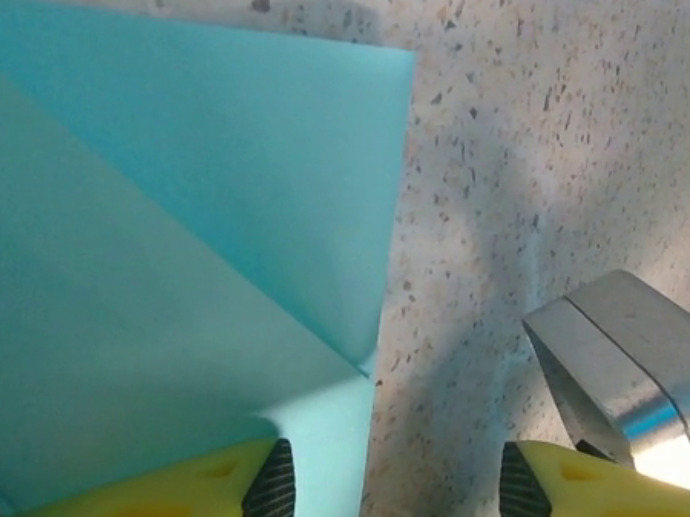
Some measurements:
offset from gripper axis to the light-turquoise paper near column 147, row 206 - 0.03 m left and 0.05 m up
